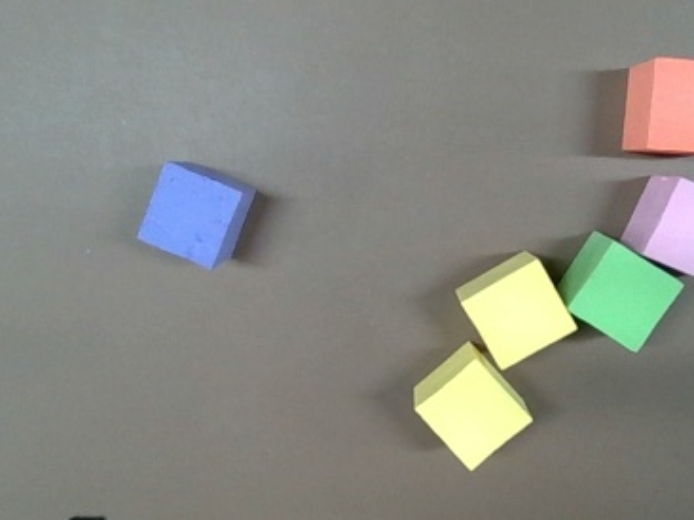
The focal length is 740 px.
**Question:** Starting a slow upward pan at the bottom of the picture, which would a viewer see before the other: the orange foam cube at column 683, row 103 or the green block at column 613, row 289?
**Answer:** the green block

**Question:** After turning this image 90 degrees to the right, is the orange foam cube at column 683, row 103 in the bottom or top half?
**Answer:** bottom

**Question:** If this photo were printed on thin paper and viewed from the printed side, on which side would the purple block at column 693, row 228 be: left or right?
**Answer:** right

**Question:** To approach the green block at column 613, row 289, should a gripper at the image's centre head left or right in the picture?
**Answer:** right

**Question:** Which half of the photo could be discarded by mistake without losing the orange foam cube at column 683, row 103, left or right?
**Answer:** left

